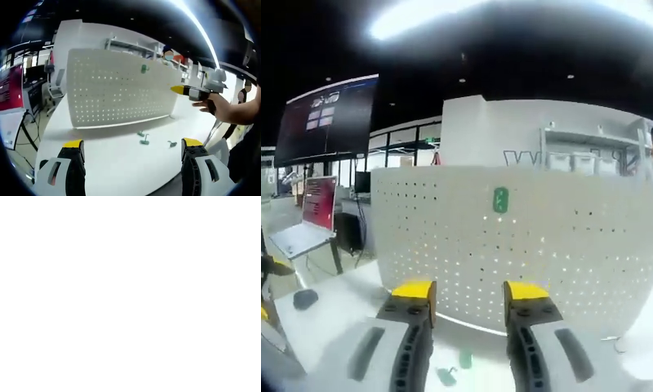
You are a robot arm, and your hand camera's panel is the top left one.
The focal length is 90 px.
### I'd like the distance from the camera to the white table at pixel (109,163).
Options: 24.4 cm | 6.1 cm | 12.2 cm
24.4 cm

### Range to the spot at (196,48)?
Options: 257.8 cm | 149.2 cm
257.8 cm

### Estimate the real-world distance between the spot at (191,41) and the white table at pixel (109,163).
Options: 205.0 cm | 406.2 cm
406.2 cm

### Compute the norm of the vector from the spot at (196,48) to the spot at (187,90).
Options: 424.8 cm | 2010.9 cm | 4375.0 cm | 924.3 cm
424.8 cm

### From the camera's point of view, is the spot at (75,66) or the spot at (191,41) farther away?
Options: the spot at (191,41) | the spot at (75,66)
the spot at (191,41)

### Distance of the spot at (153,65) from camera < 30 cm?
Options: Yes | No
No

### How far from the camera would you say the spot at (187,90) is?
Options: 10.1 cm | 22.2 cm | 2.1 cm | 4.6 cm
22.2 cm

